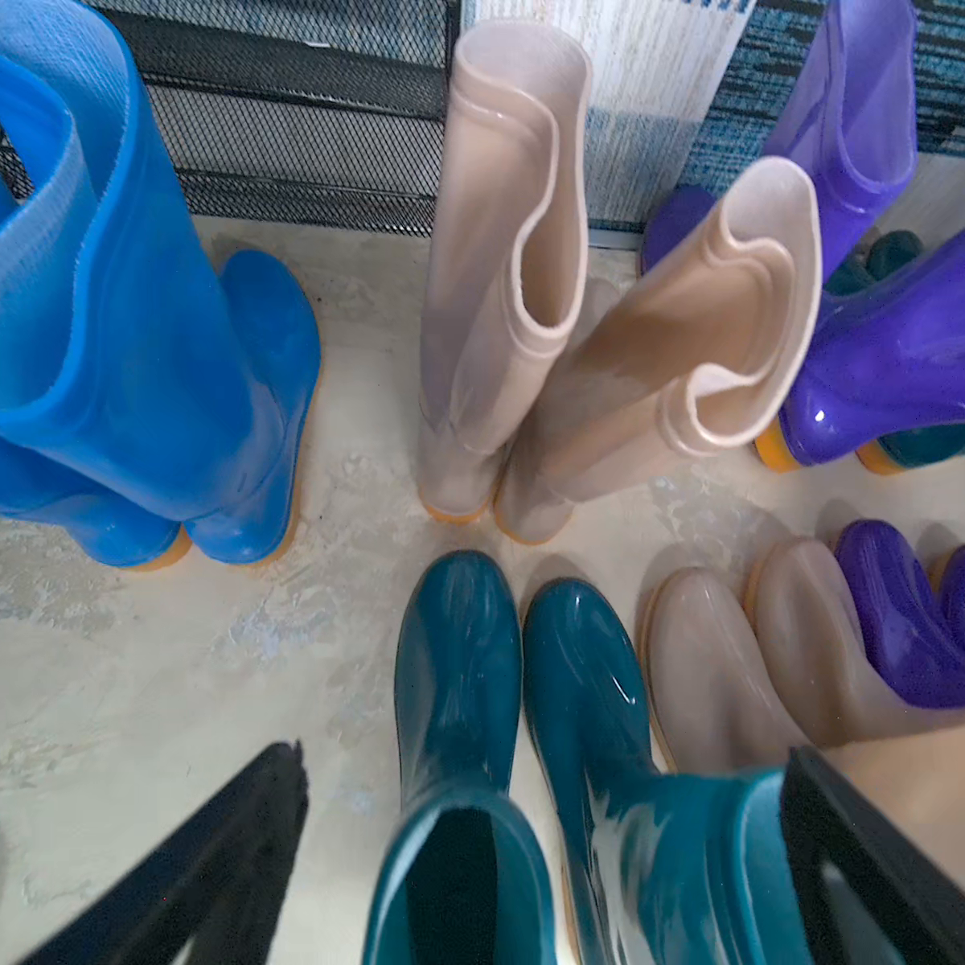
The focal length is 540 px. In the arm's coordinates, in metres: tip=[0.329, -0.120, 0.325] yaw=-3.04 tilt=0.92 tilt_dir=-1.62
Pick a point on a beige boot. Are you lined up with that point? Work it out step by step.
Beige boot: at (681, 407)
Where the gripper would land if it went straight down: (470, 750)
Error right in the picture ≈ 0.056 m
Error up in the picture ≈ 0.101 m
Picture right, in the arm's axes = (cos(yaw), sin(yaw)) = (cos(-3.04), sin(-3.04)) = (-0.995, -0.101)
Picture up, in the arm's axes = (-sin(yaw), cos(yaw)) = (0.101, -0.995)
Move = error right * picture right + error up * picture up = 0.056 * (-0.995, -0.101) + 0.101 * (0.101, -0.995) = (-0.046, -0.106) m
New position = tip + move = (0.329, -0.120) + (-0.046, -0.106) = (0.283, -0.226) m
Distance to move = sqrt((-0.046)^2 + (-0.106)^2) = 0.116 m
Lined up (within 0.02 m)? 0.116 >= 0.02, so no
